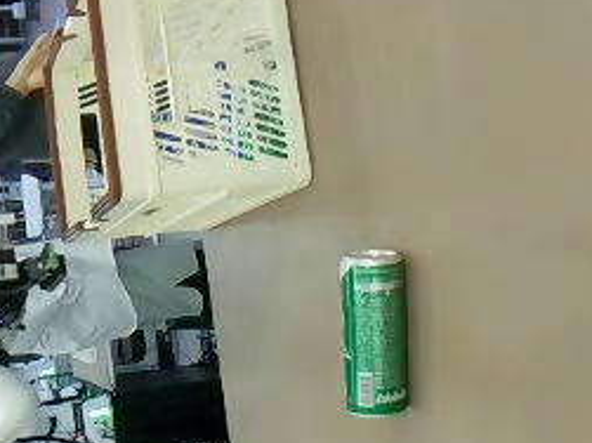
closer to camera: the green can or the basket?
The green can.
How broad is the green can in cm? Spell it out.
Five centimetres.
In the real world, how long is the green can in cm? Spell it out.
Thirteen centimetres.
